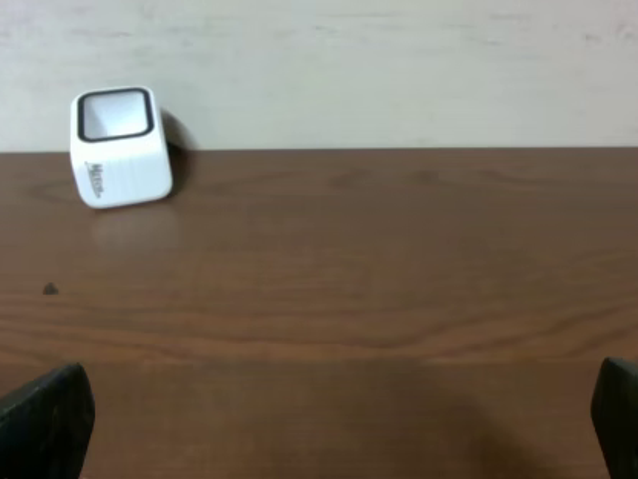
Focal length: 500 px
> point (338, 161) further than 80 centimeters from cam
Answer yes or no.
No
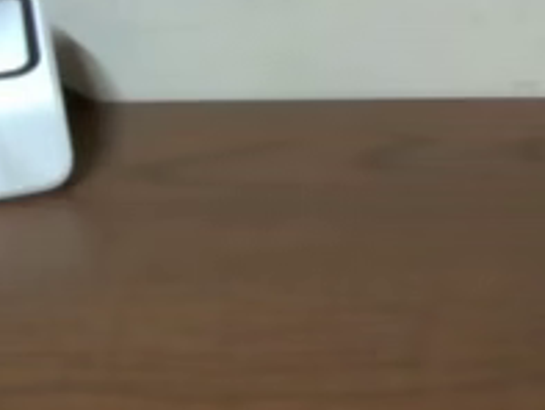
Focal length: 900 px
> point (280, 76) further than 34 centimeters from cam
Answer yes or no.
Yes
